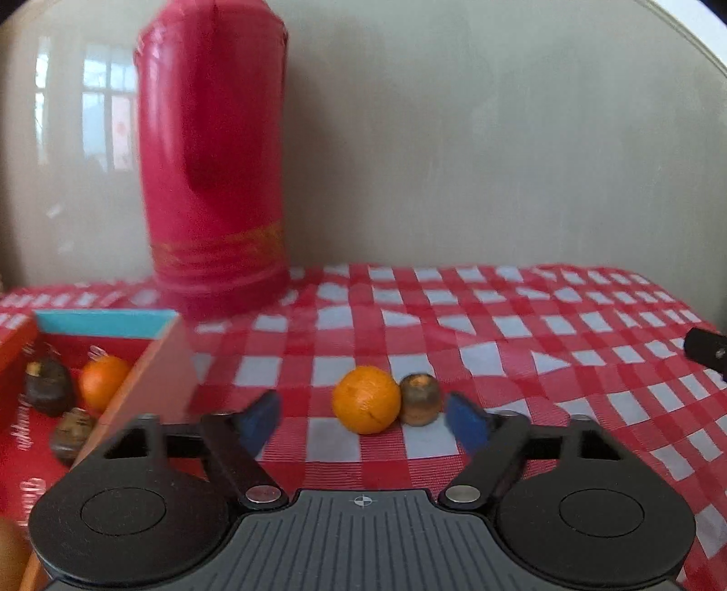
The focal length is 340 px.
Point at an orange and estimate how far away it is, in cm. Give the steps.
Location: (367, 398)
Edges: (341, 422), (392, 379)
Size in the image = √((392 - 341)² + (422 - 379)²) = 67 px
Physical size ≈ 3.6 cm
Distance from the camera = focal length · physical size / size in the image = 340 · 3.6 / 67 = 18.3 cm
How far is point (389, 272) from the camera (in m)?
0.40
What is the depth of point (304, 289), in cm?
34.3
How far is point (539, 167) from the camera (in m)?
0.38
